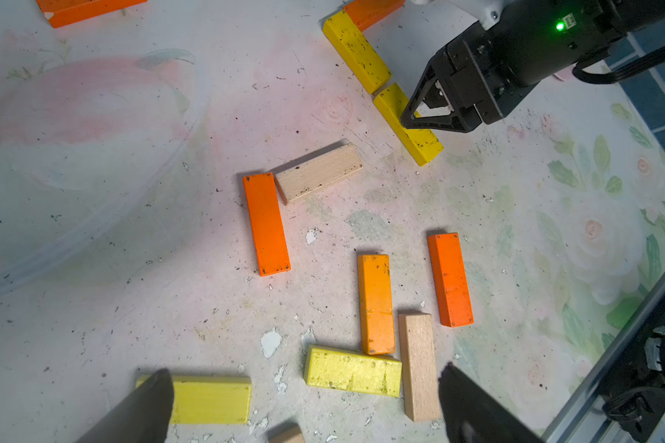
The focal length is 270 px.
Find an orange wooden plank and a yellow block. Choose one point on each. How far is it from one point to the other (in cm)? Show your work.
Orange wooden plank: at (455, 309), depth ~ 27.6 cm
Yellow block: at (342, 32), depth ~ 29.6 cm
Gap across the image ~ 29.8 cm
Depth gap = 29.6 - 27.6 = 2.0 cm
Total distance = sqrt(gap across the image**2 + depth gap**2) = sqrt(29.8**2 + 2.0**2) = 29.9 cm
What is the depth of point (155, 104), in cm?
25.8
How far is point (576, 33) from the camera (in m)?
0.171
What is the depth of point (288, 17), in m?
0.302
